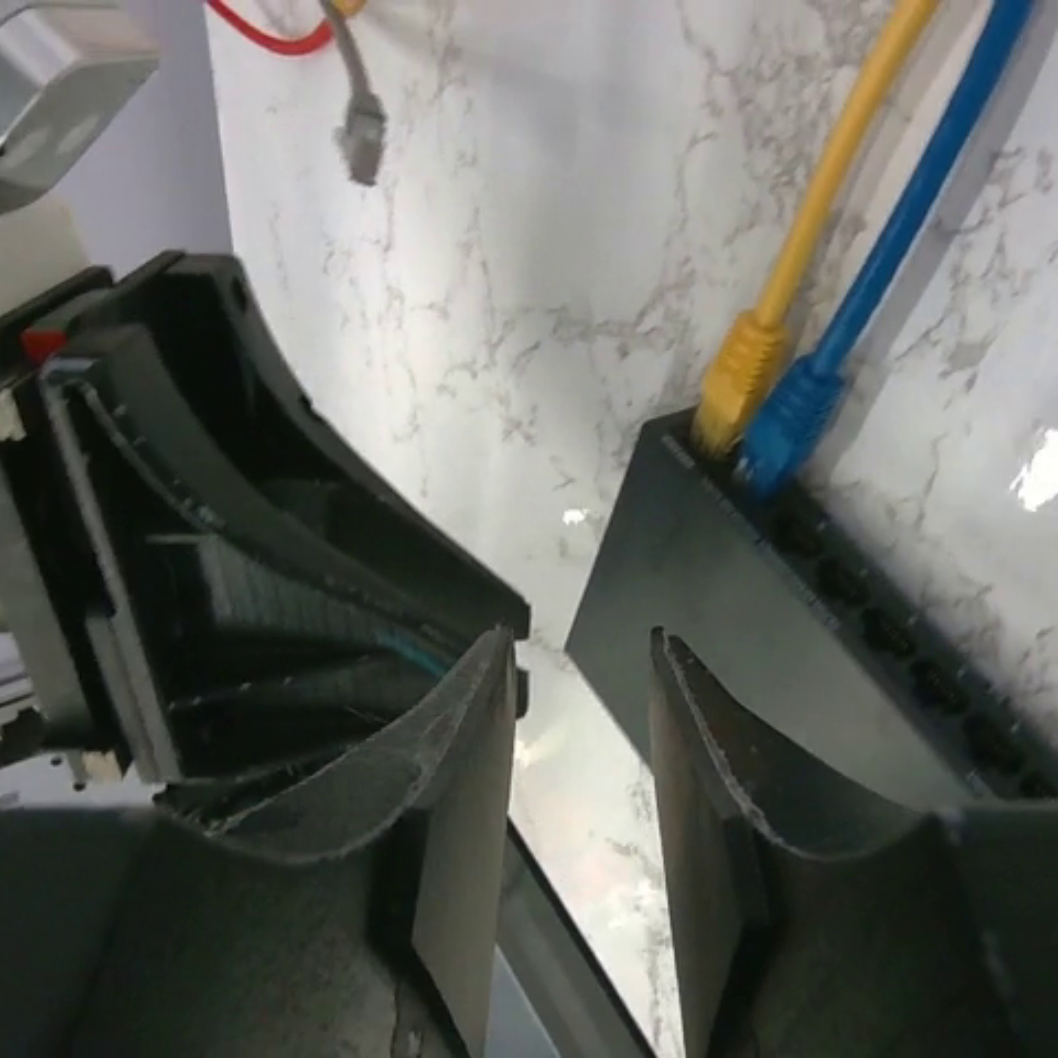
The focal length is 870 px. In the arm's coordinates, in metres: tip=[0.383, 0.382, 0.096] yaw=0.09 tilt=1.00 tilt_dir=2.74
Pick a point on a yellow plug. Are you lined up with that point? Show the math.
Yellow plug: pixel (739, 380)
Where the gripper would land if lowered straight down: (873, 527)
Offset right in the picture ≈ -0.028 m
Offset up in the picture ≈ 0.030 m
Picture right, in the arm's axes = (cos(yaw), sin(yaw)) = (cos(0.09), sin(0.09)) = (0.996, 0.090)
Picture up, in the arm's axes = (-sin(yaw), cos(yaw)) = (-0.090, 0.996)
Move = offset right * picture right + offset up * picture up = -0.028 * (0.996, 0.090) + 0.030 * (-0.090, 0.996) = (-0.031, 0.027) m
Goal = tip + move = (0.383, 0.382) + (-0.031, 0.027) = (0.352, 0.409) m
Distance to move = sqrt((-0.031)^2 + 0.027^2) = 0.041 m
Lined up (within 0.02 m)? 0.041 >= 0.02, so no
